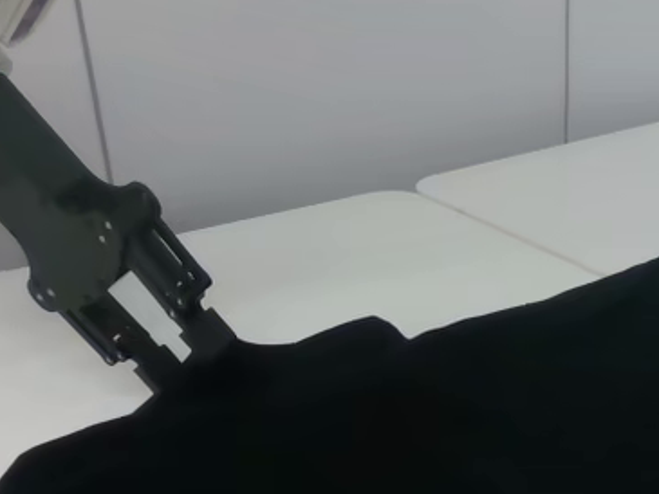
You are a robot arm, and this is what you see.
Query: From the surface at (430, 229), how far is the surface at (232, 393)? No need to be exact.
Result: It comes to 0.27 m.
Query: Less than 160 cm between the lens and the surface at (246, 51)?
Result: Yes.
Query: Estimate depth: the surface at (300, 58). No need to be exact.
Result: Estimated at 0.86 m.
